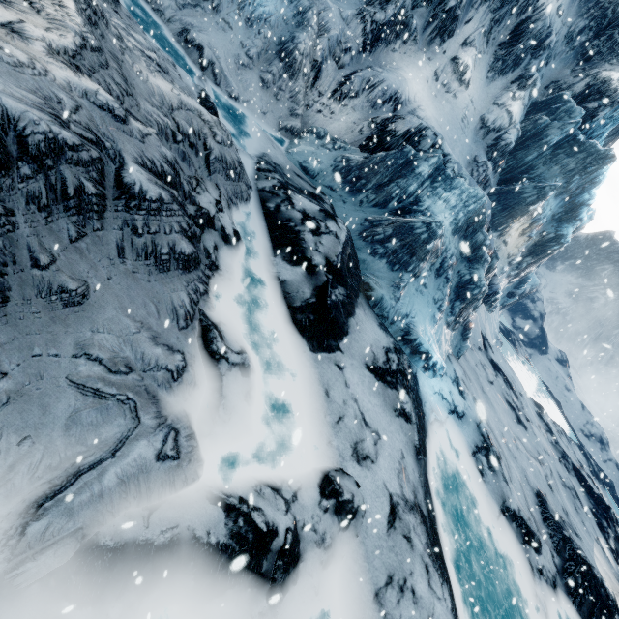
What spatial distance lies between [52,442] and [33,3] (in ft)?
20.3

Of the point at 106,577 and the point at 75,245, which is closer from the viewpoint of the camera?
the point at 106,577

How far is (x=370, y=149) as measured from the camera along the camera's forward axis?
14.8 metres

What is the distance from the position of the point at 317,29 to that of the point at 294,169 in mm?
6698

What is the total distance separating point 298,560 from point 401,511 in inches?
113

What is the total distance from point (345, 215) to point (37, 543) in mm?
12782

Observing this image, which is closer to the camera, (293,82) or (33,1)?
(33,1)

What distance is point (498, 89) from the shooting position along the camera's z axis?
23.8m

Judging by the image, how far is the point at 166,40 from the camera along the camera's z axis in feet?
35.6

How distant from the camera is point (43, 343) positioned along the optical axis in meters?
3.50

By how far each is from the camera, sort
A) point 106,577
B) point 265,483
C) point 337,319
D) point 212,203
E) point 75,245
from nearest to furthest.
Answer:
point 106,577 < point 75,245 < point 265,483 < point 212,203 < point 337,319

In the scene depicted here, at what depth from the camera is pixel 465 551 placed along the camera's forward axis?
28.3ft

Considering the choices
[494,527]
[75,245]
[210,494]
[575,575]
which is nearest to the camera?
[75,245]

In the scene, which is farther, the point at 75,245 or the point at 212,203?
the point at 212,203

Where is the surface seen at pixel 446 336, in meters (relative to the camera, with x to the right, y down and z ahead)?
(6.69, 1.30, 15.12)

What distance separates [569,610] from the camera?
1134 cm

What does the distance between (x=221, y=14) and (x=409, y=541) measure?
59.1 feet

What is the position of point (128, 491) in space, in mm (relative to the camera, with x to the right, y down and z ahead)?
(-2116, 2127, 3611)

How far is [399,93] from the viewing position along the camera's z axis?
16.8m

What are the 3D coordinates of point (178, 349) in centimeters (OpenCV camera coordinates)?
(-208, 64, 491)

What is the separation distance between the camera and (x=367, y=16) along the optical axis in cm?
1517

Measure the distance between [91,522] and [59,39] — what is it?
21.2 feet

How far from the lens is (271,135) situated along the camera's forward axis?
1353 cm
